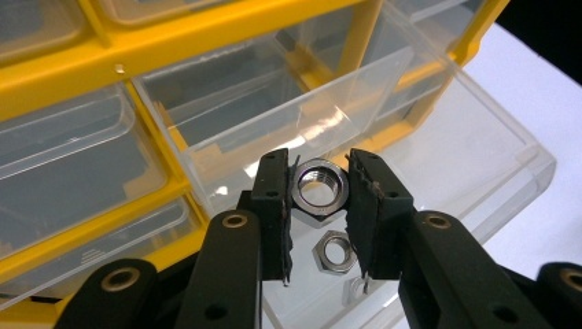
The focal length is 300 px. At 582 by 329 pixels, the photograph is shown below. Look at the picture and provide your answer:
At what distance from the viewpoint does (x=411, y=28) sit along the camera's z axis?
138 mm

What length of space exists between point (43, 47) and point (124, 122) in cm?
3.1

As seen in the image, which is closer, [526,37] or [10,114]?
[10,114]

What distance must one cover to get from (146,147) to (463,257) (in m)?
0.131

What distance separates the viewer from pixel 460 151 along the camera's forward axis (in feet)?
1.148

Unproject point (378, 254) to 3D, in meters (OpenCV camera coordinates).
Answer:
(0.023, 0.024, 0.080)

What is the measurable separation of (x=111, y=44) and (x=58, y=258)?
141mm

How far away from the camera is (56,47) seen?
88 millimetres

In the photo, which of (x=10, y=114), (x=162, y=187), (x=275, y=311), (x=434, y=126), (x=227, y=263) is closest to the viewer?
(x=227, y=263)

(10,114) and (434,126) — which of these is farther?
(434,126)

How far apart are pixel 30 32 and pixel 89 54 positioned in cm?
1.4

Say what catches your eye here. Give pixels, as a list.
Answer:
- steel hex nut (319, 189)

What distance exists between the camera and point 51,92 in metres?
0.090

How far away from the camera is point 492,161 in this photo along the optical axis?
0.348m

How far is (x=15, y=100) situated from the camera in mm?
87

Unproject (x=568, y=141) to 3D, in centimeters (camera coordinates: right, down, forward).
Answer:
(34.8, -2.9, 37.0)

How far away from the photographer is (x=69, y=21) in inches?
3.34

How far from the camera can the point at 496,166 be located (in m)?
0.345
